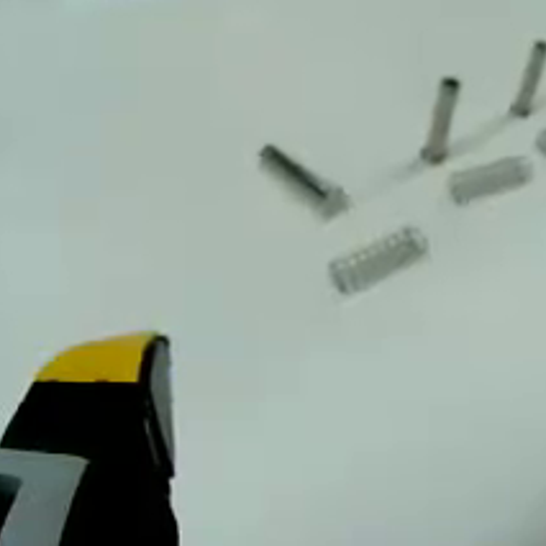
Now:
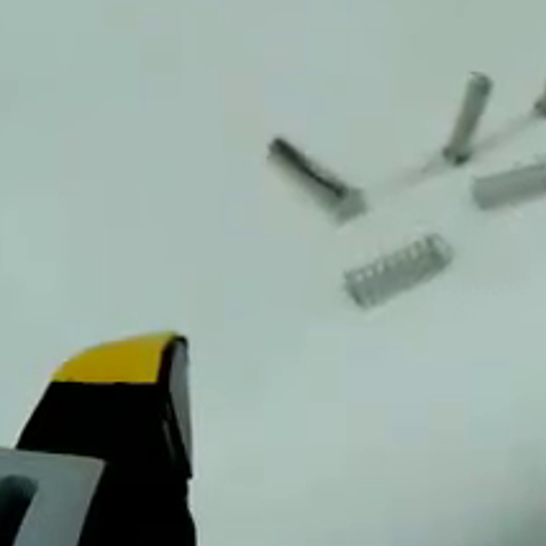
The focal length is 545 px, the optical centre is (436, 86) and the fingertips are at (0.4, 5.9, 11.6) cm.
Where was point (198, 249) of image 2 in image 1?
[194, 249]
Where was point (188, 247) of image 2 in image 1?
[184, 247]
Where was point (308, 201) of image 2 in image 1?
[295, 200]
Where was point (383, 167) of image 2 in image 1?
[365, 168]
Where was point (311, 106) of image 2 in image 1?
[295, 112]
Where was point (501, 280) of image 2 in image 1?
[478, 270]
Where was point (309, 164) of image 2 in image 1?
[297, 167]
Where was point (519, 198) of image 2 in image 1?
[493, 191]
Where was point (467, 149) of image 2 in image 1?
[444, 149]
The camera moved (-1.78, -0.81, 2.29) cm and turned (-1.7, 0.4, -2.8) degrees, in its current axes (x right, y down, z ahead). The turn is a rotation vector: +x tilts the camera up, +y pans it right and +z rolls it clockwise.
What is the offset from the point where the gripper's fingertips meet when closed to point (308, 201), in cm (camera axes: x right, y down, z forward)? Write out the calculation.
In image 1: (295, 200)
Lens distortion: small
With the camera's turn undone = (295, 200) rotated by (1.7, -0.4, 2.8) degrees = (287, 176)
Shift in y = 176 - 201 = -25 px
Pixels from centre = 176 - 86 = 90 px
Depth = (focal length * move down - pixels from centre * move ahead) / shift = (545 * (-0.81) - 90 * 2.29) / (-25) = (-441.45 - 206.1) / (-25) = -647.55 / (-25) = 25.9 cm
Right of the camera: about -6.3 cm
Down from the camera: about 5.6 cm
Offset = (right, down, depth) - fingertips = (-6.3, 5.6, 25.9) - (0.4, 5.9, 11.6) = (-6.7, -0.3, 14.3) cm
If I closed now, would that point be between the fingertips? no
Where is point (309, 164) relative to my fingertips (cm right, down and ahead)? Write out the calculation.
In image 1: (297, 167)
Lens distortion: too large to triangulate
Depth by eye: about 27.4 cm
Right of the camera: about -6.6 cm
Down from the camera: about 4.0 cm
Offset = (right, down, depth) - fingertips = (-6.6, 4.0, 27.4) - (0.4, 5.9, 11.6) = (-7.0, -1.9, 15.8) cm
If I closed now, would that point be between the fingertips? no
